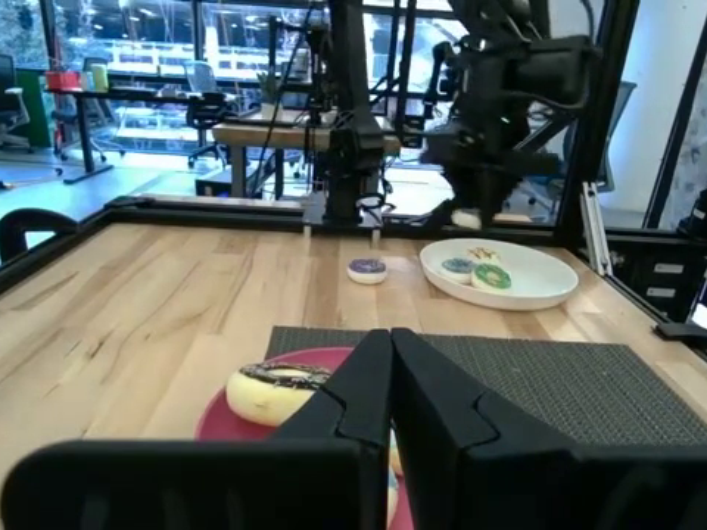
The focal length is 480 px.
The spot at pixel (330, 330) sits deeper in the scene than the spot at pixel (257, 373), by 0.168 metres.
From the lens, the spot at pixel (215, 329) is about 0.463 metres away.
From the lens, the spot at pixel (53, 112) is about 3.863 metres away.
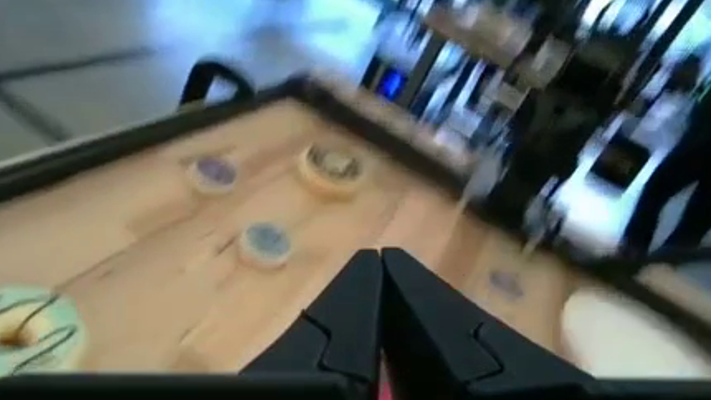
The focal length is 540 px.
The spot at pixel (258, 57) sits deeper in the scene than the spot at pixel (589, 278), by 2.595 metres.
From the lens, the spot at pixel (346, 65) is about 3.875 metres away.
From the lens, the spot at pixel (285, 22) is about 4.096 metres away.
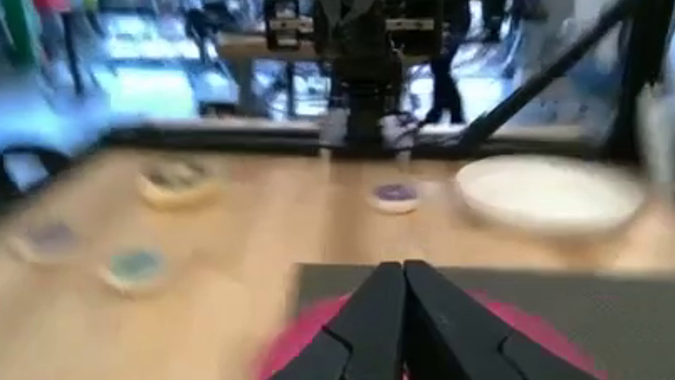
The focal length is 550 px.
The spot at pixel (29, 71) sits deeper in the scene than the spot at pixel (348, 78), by 3.579 metres.
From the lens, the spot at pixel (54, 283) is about 0.450 metres away.
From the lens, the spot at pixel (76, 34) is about 4.205 metres away.
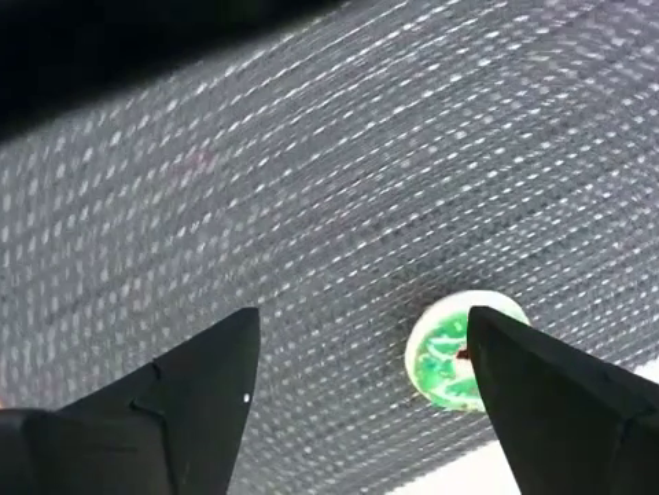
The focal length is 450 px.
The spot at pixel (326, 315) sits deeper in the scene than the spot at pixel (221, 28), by 0.039 metres.
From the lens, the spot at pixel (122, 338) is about 0.172 metres away.
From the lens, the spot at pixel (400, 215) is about 0.162 metres away.
